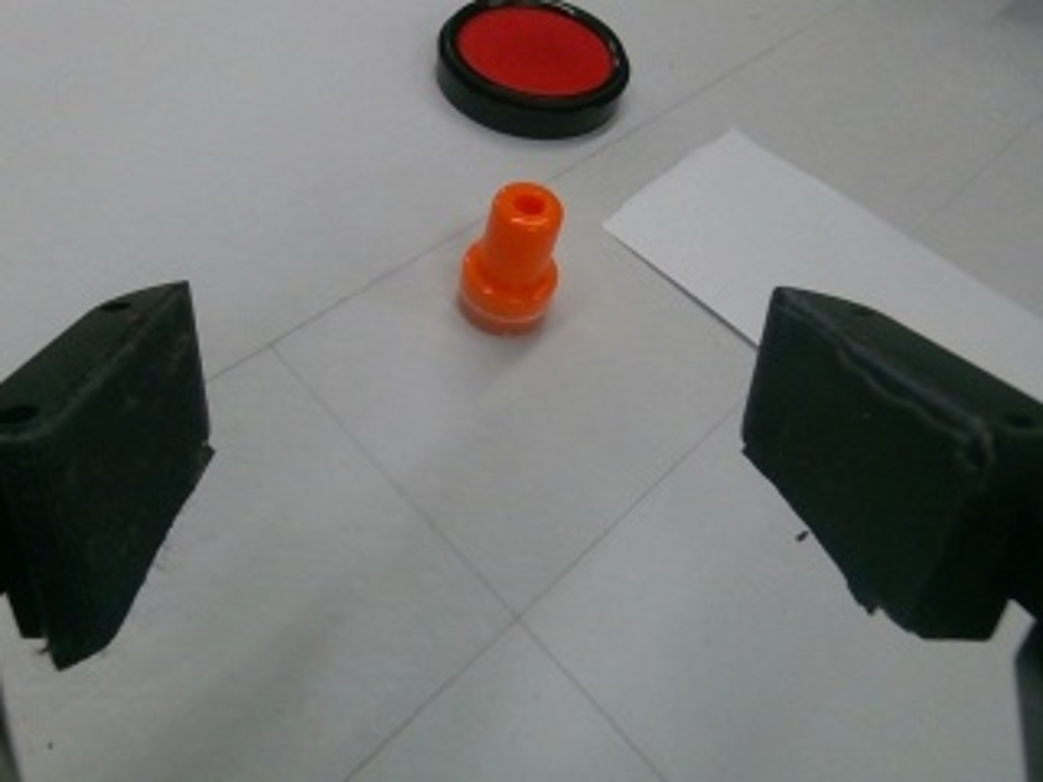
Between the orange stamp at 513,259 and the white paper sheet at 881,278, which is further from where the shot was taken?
white paper sheet

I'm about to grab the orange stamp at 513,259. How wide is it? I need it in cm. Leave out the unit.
2.4

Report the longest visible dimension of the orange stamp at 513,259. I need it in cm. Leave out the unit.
3.9

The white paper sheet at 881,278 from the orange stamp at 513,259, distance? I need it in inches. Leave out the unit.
5.0

